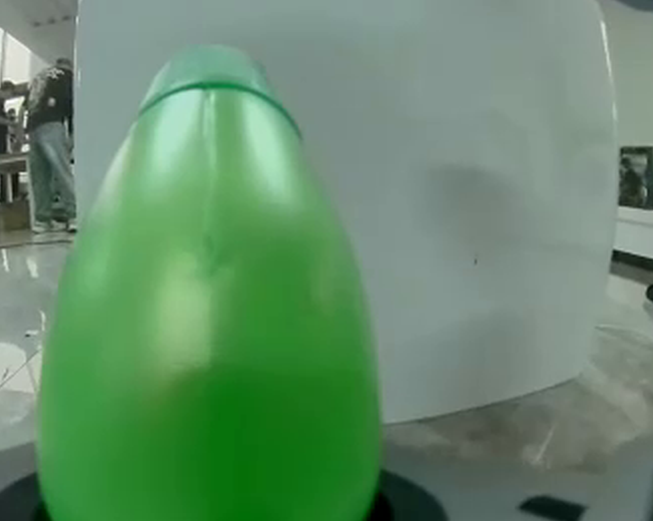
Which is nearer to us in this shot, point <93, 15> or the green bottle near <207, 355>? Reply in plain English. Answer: It looks like the green bottle near <207, 355> is nearer.
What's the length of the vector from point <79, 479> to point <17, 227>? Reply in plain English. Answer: Around 369.9 cm, point to point.
